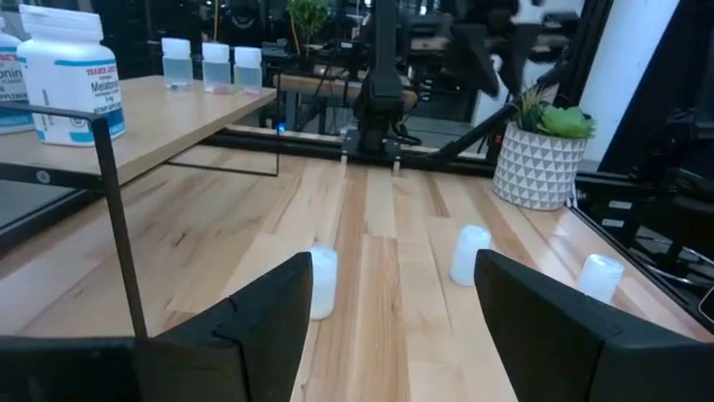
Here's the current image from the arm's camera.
In your own frame, how far and which ways do you need to move to touch the white bottle at (68, 63)? -> Left 195 millimetres, up 62 millimetres and forward 145 millimetres
